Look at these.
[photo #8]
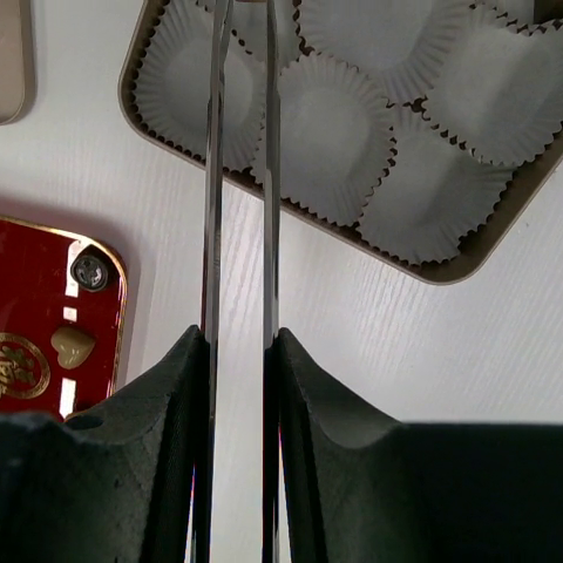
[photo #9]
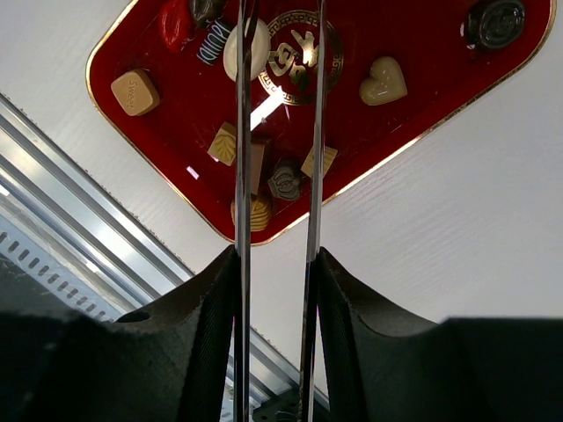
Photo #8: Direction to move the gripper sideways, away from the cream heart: right.
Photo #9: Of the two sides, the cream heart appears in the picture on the right.
